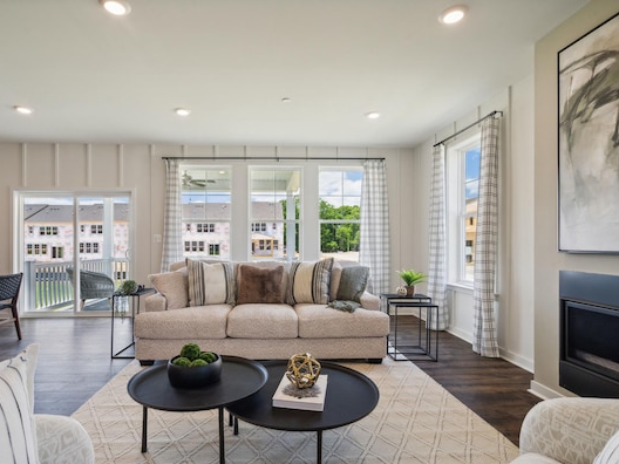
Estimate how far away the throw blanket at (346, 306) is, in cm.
318.8
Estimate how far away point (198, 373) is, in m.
1.718
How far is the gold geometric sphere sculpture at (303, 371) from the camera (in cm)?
177.9
